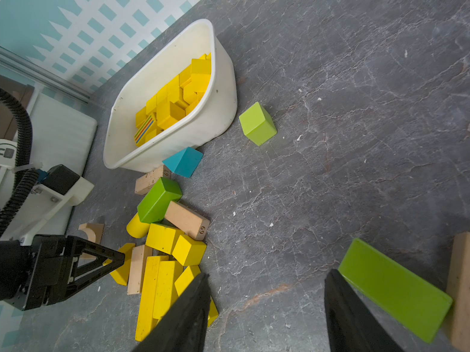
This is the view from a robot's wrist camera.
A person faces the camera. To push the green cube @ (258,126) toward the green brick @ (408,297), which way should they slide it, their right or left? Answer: Left.
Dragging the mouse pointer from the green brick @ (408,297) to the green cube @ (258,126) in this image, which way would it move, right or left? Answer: Left.
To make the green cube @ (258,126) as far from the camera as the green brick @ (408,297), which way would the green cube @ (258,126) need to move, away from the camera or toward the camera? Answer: Toward the camera.
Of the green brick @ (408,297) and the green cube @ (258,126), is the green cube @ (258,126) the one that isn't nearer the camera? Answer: Yes.
